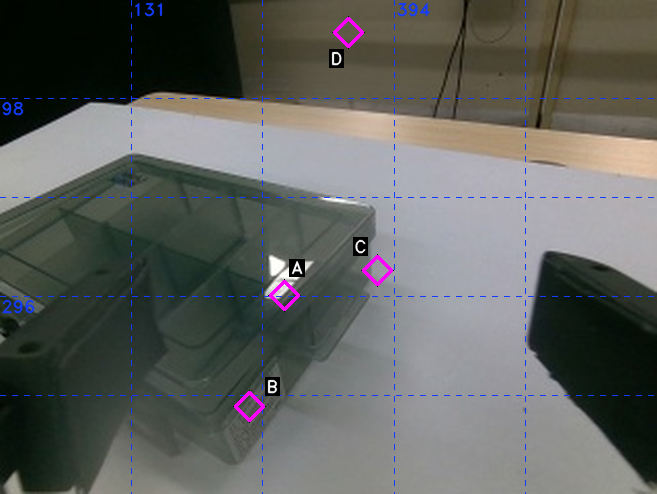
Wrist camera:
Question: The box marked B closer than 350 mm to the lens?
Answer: yep

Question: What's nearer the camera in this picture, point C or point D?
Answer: point C

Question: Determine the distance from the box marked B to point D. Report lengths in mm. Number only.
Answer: 1525

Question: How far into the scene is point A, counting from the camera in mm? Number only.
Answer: 191

